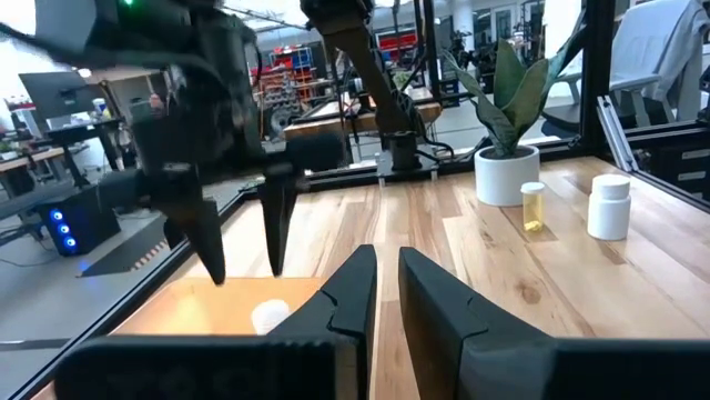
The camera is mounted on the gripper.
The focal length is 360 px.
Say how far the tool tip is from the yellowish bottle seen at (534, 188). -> roughly 40.6 centimeters
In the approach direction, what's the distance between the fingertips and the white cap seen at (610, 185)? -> roughly 29.1 centimeters
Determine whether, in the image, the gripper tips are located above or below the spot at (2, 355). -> above
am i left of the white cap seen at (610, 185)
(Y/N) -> Y
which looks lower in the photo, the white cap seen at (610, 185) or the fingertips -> the fingertips
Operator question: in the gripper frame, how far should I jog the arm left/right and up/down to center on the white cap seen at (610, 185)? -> right 27.6 centimeters and down 6.3 centimeters
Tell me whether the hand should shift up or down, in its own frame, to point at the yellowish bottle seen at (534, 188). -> down
